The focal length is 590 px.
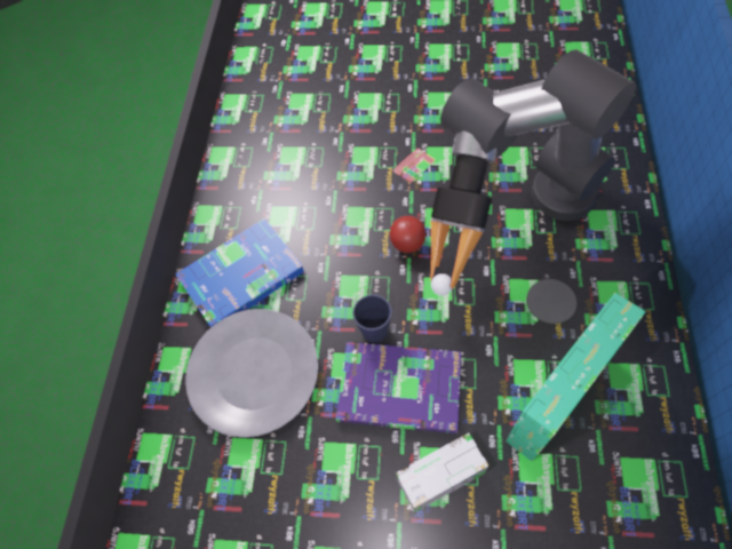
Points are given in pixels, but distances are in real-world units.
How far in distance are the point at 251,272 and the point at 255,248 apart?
0.058m

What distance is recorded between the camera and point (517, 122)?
39.85 inches

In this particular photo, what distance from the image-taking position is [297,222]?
1306mm

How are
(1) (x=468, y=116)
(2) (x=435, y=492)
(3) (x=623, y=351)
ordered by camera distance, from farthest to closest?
1. (3) (x=623, y=351)
2. (1) (x=468, y=116)
3. (2) (x=435, y=492)

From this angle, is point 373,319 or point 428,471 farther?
point 373,319

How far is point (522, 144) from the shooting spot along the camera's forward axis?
136.2 centimetres

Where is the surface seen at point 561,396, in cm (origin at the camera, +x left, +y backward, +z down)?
(-29.0, -88.2, 18.1)

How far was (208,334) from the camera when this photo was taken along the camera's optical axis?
3.834 feet

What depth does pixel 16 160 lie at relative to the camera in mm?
2538

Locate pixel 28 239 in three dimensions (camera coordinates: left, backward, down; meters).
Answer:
(1.330, -2.334, -0.137)

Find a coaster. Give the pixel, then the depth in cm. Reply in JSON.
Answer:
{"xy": [551, 301], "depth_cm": 116.6}

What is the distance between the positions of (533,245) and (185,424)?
30.53 inches

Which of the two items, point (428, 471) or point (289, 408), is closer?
point (428, 471)

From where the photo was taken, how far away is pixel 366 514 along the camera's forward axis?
1.009 m

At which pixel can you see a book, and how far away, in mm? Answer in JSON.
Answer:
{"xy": [240, 272], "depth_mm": 1225}

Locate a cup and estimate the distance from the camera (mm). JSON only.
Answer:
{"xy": [372, 317], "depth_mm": 1170}

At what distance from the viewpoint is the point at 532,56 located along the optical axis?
1493mm

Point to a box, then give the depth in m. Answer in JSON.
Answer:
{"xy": [573, 376], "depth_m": 0.895}

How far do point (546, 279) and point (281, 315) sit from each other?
0.533 metres

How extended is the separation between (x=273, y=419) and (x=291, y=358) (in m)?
0.123

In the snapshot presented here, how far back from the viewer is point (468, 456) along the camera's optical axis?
971 millimetres
